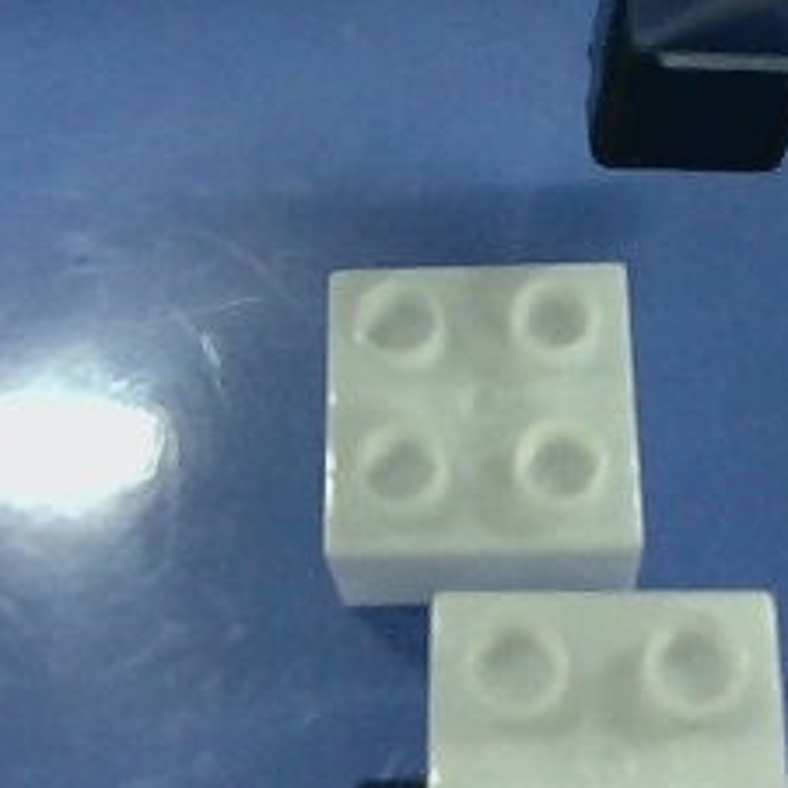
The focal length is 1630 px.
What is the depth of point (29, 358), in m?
0.194
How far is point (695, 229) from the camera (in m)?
0.198
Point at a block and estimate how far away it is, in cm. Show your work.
Location: (478, 383)
Opposite edges: (327, 439), (635, 429)
Size in the image = sqrt((635 - 327)^2 + (439 - 429)^2) = 308 px
Physical size: about 3.1 cm
Distance = focal length * physical size / size in the image = 1630 * 3.1 / 308 = 16.4 cm
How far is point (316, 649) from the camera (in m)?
0.177
